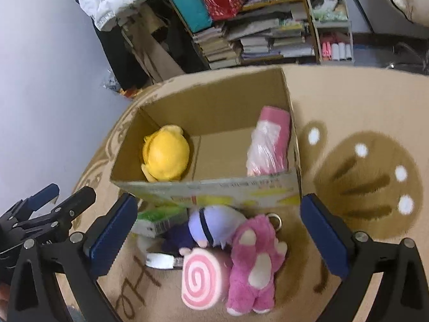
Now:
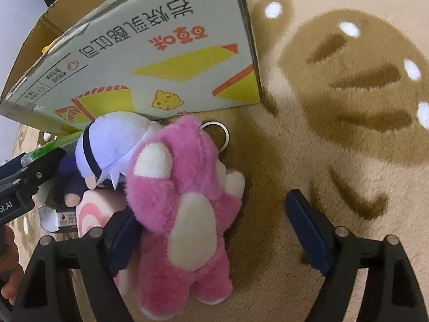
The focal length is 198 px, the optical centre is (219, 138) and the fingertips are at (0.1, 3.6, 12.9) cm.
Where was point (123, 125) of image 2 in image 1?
[228, 216]
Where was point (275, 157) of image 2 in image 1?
[305, 236]
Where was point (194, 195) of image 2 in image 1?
[263, 253]
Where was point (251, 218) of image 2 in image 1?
[289, 268]
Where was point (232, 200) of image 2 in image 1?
[280, 257]
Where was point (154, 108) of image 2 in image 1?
[241, 205]
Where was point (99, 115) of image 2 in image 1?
[205, 204]
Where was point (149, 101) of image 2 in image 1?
[240, 202]
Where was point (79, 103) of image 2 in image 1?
[194, 198]
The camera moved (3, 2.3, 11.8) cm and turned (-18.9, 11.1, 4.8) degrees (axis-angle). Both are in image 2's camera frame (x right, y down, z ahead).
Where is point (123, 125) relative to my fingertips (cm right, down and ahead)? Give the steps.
Same point in image 1: (228, 216)
Lens distortion: too large to triangulate
Depth by eye ~ 11.5 cm
Right of the camera ~ -6.0 cm
Down from the camera ~ -0.9 cm
Offset = (right, down, depth) - fingertips = (-6.0, -0.9, 11.5) - (0.1, 3.6, 12.9) = (-6.1, -4.5, -1.4) cm
Between the fingers? no
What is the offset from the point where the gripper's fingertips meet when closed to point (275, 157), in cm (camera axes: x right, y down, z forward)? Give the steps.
Same point in image 1: (305, 236)
Lens distortion: too large to triangulate
Depth by eye ~ 12.8 cm
Right of the camera ~ 3.8 cm
Down from the camera ~ 1.3 cm
Offset = (right, down, depth) - fingertips = (3.8, 1.3, 12.8) - (0.1, 3.6, 12.9) = (3.7, -2.3, -0.1) cm
Between the fingers? no
